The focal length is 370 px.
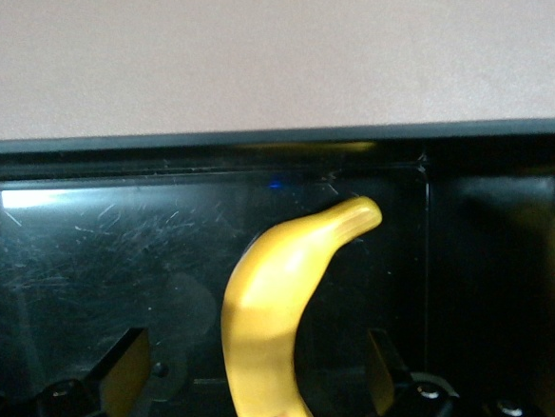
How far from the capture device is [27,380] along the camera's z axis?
0.211 m

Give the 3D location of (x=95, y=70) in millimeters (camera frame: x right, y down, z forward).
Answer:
(-96, -72, 193)

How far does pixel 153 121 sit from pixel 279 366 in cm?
13.8

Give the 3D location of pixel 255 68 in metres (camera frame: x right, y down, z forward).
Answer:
(-0.012, -0.073, 0.191)

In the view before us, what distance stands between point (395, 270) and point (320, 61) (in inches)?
4.62

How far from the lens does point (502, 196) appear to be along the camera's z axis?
0.142 m

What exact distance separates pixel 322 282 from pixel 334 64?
115mm

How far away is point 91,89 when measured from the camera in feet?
0.638

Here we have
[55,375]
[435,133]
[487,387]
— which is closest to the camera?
[435,133]

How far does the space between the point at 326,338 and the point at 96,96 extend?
0.588ft

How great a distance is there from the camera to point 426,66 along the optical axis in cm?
18.9

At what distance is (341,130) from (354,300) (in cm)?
12.6

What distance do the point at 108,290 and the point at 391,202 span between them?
0.531ft

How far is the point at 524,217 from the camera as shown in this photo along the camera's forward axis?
5.21 inches

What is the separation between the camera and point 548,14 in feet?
0.606

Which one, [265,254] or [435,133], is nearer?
[435,133]

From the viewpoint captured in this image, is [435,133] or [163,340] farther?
[163,340]

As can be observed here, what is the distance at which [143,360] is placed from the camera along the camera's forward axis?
0.475 ft

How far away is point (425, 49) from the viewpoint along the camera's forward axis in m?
0.188

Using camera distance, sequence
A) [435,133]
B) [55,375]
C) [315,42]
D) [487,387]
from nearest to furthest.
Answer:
1. [435,133]
2. [487,387]
3. [315,42]
4. [55,375]

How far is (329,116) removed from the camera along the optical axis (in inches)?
7.57

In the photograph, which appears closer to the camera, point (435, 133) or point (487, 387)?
point (435, 133)

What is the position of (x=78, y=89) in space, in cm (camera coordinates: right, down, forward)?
(-10.5, -6.3, 19.5)
